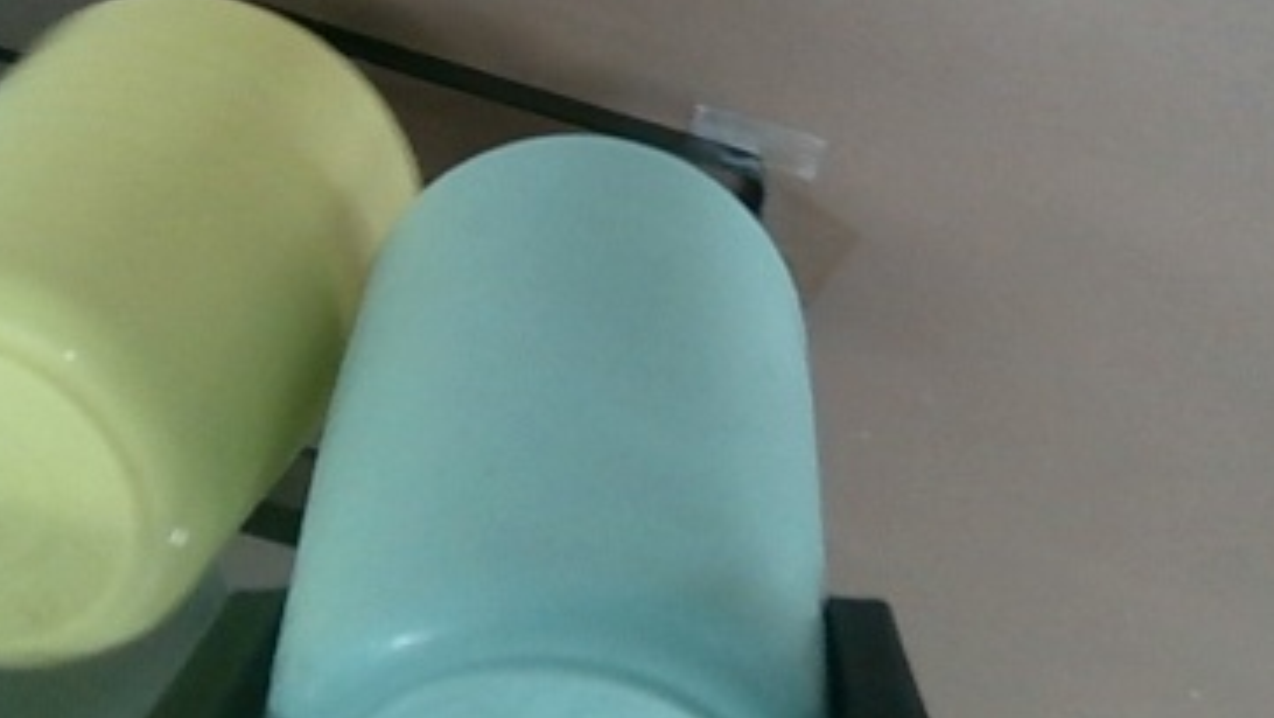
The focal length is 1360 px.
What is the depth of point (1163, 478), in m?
0.338
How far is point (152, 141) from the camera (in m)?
0.174
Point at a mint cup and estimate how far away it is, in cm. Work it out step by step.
Pixel: (558, 446)
Endpoints: (295, 570), (824, 570)
Span in pixels = 824 - 295 = 529 px
Real span ≈ 5.5 cm
Distance from the camera = focal length × real span / span in pixels = 1360 × 5.5 / 529 = 14.1 cm
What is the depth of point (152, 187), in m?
0.169
